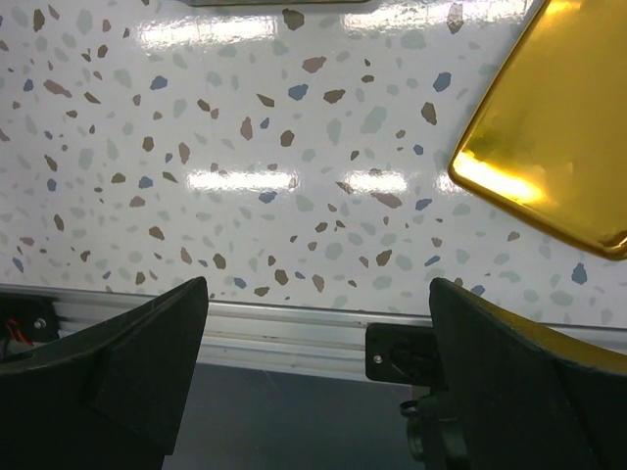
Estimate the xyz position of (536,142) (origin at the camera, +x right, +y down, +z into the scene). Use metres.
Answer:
(0.175, -0.080, 0.311)

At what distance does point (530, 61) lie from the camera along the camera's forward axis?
0.953ft

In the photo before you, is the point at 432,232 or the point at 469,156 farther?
the point at 432,232

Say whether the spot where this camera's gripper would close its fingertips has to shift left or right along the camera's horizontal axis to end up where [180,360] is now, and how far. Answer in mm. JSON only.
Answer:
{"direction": "left", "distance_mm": 43}

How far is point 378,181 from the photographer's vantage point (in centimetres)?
35.2

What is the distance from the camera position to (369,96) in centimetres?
32.6

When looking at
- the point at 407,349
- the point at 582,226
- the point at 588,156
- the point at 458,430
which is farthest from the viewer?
the point at 407,349

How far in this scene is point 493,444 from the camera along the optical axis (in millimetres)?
95

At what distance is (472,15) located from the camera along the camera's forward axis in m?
0.289

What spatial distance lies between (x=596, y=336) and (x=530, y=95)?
237 millimetres

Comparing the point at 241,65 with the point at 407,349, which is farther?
the point at 407,349

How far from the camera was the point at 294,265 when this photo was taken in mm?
404

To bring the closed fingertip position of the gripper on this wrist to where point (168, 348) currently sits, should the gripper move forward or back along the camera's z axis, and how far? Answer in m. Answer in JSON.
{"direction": "back", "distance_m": 0.038}

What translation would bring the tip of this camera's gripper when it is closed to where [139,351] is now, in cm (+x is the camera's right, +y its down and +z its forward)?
(-4.3, 0.9, -5.6)

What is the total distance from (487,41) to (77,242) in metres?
0.472

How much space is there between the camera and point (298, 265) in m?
0.403

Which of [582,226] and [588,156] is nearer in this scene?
[588,156]

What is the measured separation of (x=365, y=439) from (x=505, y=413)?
43.2 centimetres

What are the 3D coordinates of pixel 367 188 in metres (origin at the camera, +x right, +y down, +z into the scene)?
(0.043, -0.048, 0.356)

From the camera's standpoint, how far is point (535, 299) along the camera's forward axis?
0.364m

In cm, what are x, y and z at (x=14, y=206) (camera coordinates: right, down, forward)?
(-36.4, -4.1, 45.2)

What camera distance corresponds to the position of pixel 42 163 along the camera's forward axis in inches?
16.55

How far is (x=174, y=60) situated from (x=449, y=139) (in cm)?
25.5

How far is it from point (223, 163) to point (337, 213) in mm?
122

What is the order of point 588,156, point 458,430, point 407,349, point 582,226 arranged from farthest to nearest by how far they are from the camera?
point 407,349
point 582,226
point 588,156
point 458,430

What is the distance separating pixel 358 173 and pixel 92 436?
30.6 cm

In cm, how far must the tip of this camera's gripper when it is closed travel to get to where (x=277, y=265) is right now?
26.3
